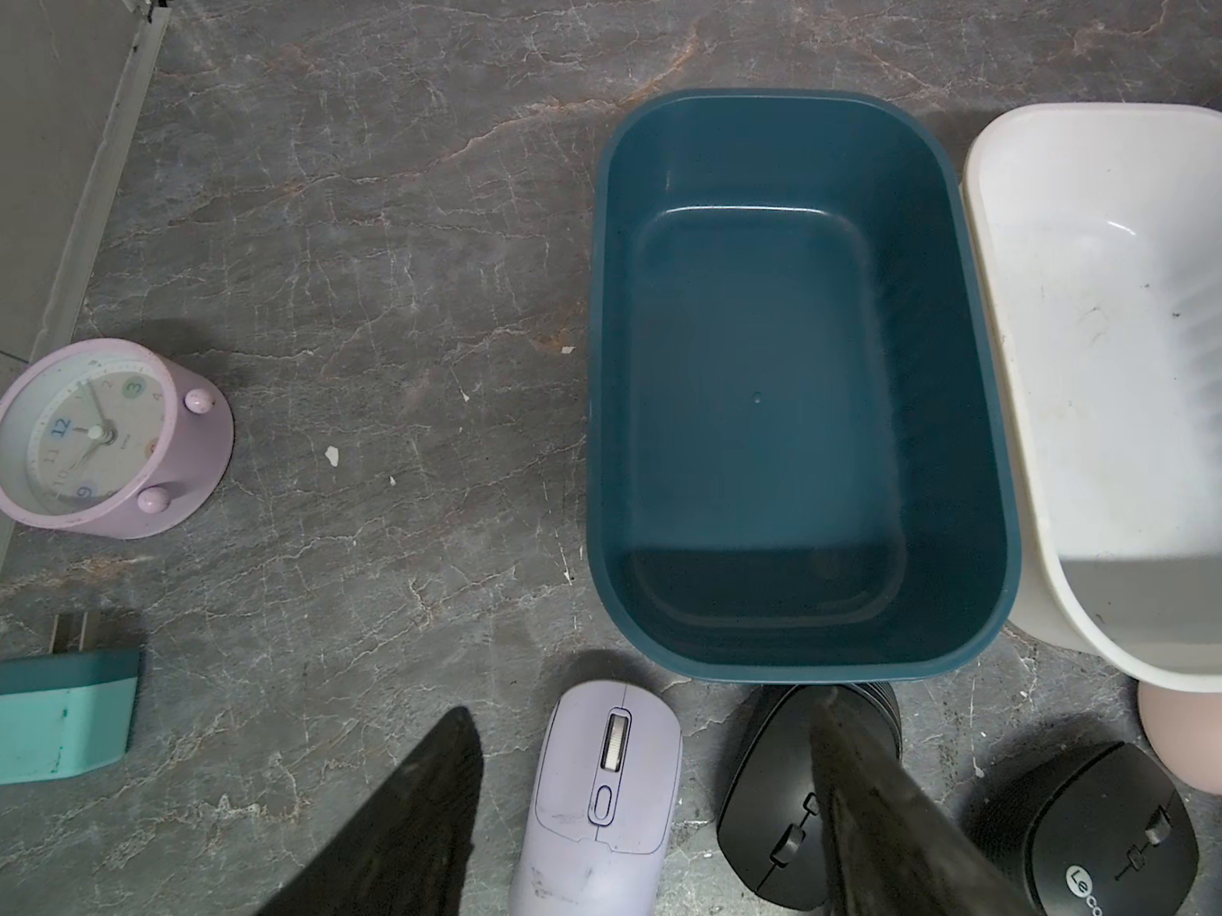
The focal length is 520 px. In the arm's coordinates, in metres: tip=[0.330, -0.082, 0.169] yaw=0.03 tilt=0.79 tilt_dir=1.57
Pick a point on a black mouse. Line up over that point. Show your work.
Black mouse: pixel (784, 803)
Going straight down, the gripper lands at: (641, 675)
Offset right in the picture ≈ 0.056 m
Offset up in the picture ≈ -0.043 m
Picture right, in the arm's axes = (cos(yaw), sin(yaw)) = (cos(0.03), sin(0.03)) = (1.000, 0.030)
Picture up, in the arm's axes = (-sin(yaw), cos(yaw)) = (-0.030, 1.000)
Move = offset right × picture right + offset up × picture up = 0.056 × (1.000, 0.030) + (-0.043) × (-0.030, 1.000) = (0.057, -0.041) m
Target = tip + move = (0.330, -0.082) + (0.057, -0.041) = (0.387, -0.123) m
Distance to move = √(0.057² + (-0.041)²) = 0.070 m
Lined up before the move (within 0.02 m)? 0.070 ≥ 0.02, so no
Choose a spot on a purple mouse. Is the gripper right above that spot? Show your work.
Purple mouse: pixel (596, 811)
Going straight down, the gripper lands at: (641, 675)
Offset right in the picture ≈ -0.017 m
Offset up in the picture ≈ -0.043 m
Picture right, in the arm's axes = (cos(yaw), sin(yaw)) = (cos(0.03), sin(0.03)) = (1.000, 0.030)
Picture up, in the arm's axes = (-sin(yaw), cos(yaw)) = (-0.030, 1.000)
Move = offset right × picture right + offset up × picture up = -0.017 × (1.000, 0.030) + (-0.043) × (-0.030, 1.000) = (-0.016, -0.044) m
Target = tip + move = (0.330, -0.082) + (-0.016, -0.044) = (0.314, -0.126) m
Distance to move = √((-0.016)² + (-0.044)²) = 0.047 m
Lined up (within 0.02 m)? 0.047 ≥ 0.02, so no
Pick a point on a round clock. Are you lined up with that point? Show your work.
Round clock: pixel (93, 436)
Going straight down, the gripper lands at: (641, 675)
Offset right in the picture ≈ -0.251 m
Offset up in the picture ≈ 0.100 m
Picture right, in the arm's axes = (cos(yaw), sin(yaw)) = (cos(0.03), sin(0.03)) = (1.000, 0.030)
Picture up, in the arm's axes = (-sin(yaw), cos(yaw)) = (-0.030, 1.000)
Move = offset right × picture right + offset up × picture up = -0.251 × (1.000, 0.030) + 0.100 × (-0.030, 1.000) = (-0.254, 0.092) m
Target = tip + move = (0.330, -0.082) + (-0.254, 0.092) = (0.076, 0.010) m
Distance to move = √((-0.254)² + 0.092²) = 0.270 m
Lined up (within 0.02 m)? 0.270 ≥ 0.02, so no
